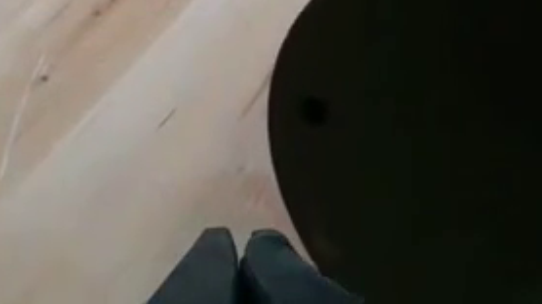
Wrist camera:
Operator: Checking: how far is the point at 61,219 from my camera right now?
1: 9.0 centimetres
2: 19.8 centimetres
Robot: 2
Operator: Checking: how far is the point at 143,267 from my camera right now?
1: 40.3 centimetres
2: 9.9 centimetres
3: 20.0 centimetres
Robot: 3
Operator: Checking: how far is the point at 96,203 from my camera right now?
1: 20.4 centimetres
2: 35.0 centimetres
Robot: 1
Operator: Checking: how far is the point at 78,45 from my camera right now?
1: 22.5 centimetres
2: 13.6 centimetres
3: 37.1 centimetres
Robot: 1
